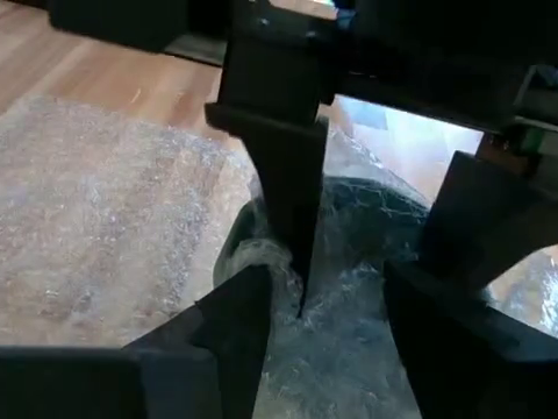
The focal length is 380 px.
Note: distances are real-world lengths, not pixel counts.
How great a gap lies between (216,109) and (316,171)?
0.103ft

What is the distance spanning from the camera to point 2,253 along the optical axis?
0.197 metres

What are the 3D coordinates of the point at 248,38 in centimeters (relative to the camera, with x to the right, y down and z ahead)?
(-0.7, -4.0, 8.8)

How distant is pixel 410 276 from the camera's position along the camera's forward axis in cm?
8.8

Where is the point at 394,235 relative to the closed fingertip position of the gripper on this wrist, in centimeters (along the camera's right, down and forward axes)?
(2.7, -1.1, 2.0)

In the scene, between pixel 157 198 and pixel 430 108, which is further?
pixel 157 198

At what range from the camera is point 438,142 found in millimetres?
327

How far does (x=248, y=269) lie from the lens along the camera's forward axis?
0.096 m

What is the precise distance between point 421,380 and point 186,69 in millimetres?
316

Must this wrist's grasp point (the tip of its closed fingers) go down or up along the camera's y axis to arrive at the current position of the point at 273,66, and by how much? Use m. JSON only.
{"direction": "up", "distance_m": 0.054}

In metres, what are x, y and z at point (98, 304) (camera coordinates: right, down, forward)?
(-0.090, 0.047, 0.189)

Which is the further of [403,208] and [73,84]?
[73,84]

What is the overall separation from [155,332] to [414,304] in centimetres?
5.3

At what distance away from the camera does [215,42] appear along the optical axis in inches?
3.59

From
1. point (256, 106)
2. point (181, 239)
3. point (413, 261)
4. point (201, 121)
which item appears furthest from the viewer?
point (201, 121)

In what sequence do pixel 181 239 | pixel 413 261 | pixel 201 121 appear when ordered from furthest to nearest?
pixel 201 121, pixel 181 239, pixel 413 261

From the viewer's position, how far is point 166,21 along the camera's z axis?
3.28 inches

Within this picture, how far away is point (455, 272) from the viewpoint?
114mm

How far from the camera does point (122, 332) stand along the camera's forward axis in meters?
0.182

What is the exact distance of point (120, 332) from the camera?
0.182 metres

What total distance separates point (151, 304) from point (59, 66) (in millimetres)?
222

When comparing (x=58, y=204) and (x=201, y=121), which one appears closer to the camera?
(x=58, y=204)

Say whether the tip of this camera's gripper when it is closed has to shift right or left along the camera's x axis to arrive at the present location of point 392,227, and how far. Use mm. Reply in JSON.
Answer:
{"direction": "right", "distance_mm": 26}

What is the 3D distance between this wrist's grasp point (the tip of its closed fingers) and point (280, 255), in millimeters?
16

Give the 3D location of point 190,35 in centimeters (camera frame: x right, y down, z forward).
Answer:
(-2.0, -4.0, 8.6)

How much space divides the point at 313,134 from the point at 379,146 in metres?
0.227

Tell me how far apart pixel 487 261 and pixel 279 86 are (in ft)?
0.264
